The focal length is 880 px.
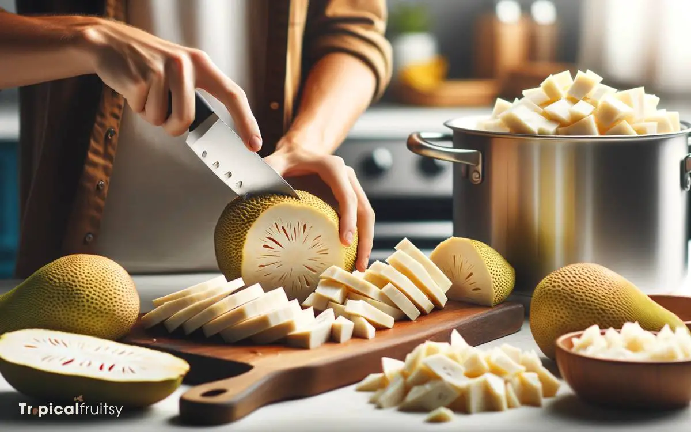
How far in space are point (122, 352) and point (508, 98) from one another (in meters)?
2.38

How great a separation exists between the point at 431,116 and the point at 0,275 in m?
1.36

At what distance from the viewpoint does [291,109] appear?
172 centimetres

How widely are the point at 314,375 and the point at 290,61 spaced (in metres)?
0.89

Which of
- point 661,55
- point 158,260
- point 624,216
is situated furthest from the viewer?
point 661,55

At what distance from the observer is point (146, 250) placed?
5.31ft

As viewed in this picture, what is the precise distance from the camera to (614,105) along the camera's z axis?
119 cm

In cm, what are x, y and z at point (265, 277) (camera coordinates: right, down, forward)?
(-12, 9, 129)

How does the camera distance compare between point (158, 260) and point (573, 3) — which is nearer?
point (158, 260)

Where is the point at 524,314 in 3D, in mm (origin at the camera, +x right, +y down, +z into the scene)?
(249, 137, 1228)

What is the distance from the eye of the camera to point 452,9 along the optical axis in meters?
3.27

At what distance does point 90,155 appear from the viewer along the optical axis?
4.95 feet

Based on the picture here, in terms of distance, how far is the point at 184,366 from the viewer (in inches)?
35.0

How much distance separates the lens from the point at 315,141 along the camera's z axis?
1.50 meters

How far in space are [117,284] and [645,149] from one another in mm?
690

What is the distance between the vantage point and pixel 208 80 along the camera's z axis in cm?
116

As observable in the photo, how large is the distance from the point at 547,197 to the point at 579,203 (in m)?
0.04

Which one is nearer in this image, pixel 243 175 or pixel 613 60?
pixel 243 175

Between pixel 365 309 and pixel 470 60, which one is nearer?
pixel 365 309

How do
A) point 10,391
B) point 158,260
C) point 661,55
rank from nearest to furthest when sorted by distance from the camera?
1. point 10,391
2. point 158,260
3. point 661,55

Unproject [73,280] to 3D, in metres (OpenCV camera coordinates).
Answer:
(-0.32, 0.07, 1.03)

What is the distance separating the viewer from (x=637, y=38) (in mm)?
2906

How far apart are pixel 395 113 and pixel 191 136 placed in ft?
5.66
